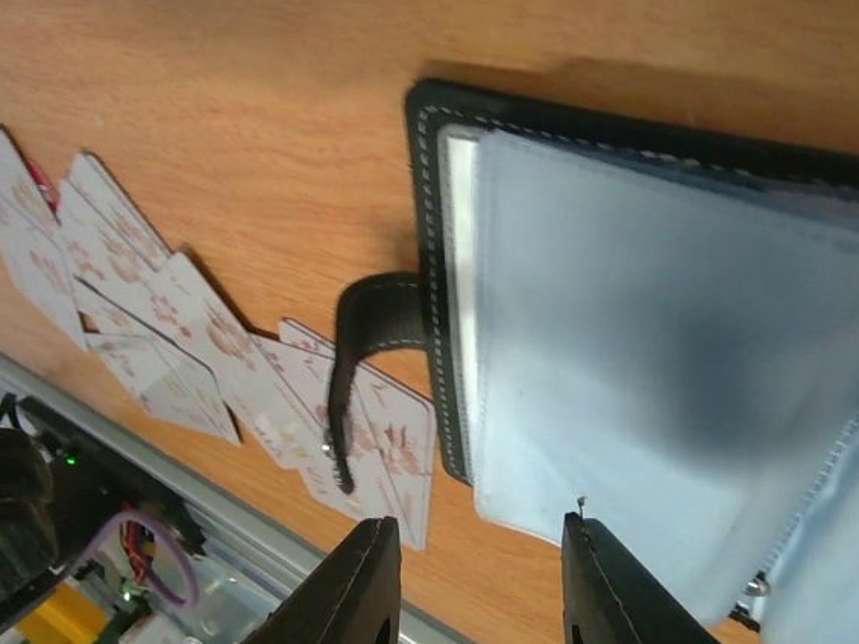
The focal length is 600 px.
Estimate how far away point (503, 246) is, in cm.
9.8
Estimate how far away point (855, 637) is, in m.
0.10
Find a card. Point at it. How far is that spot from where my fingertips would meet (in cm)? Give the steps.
Where the fingertips would meet: at (480, 549), depth ≈ 9.5 cm
Card: at (91, 181), depth ≈ 18.8 cm
Forward = object depth − fingertip depth = 18.8 − 9.5 = 9.3 cm
Right of the fingertips ≈ -12.3 cm
Down from the fingertips ≈ -8.3 cm
Total distance = √(forward² + right² + down²) = √(9.3² + (-12.3)² + (-8.3)²) = 17.5 cm
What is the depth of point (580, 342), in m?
0.10
